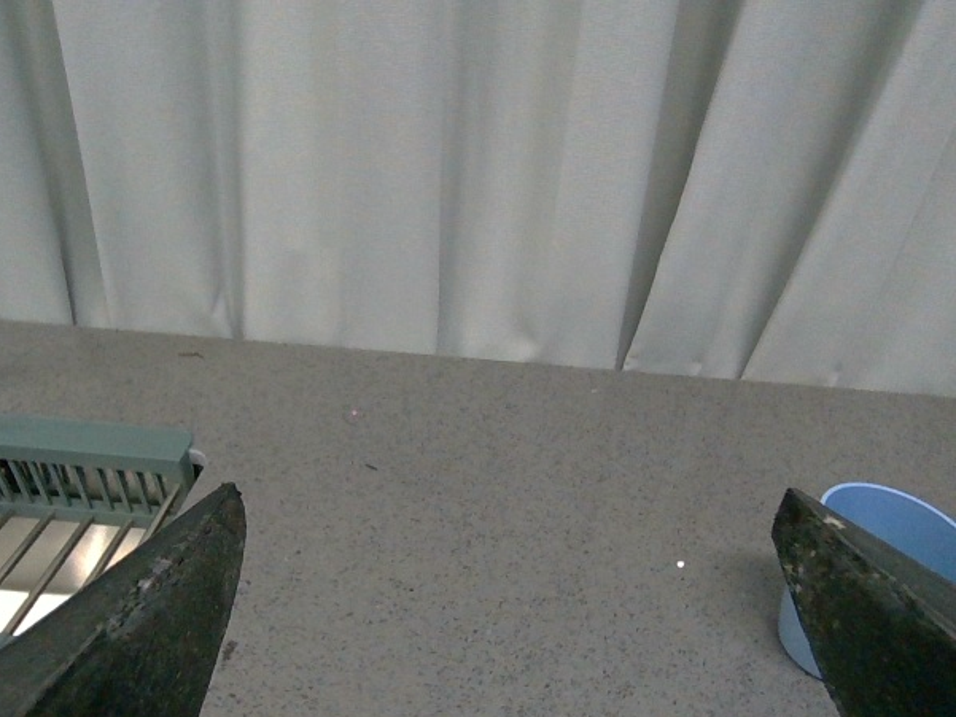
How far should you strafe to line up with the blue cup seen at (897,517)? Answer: right by 25.5 cm
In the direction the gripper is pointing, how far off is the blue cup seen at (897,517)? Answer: 20.3 cm
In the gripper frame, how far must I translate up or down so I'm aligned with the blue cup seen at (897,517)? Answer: down by 17.7 cm
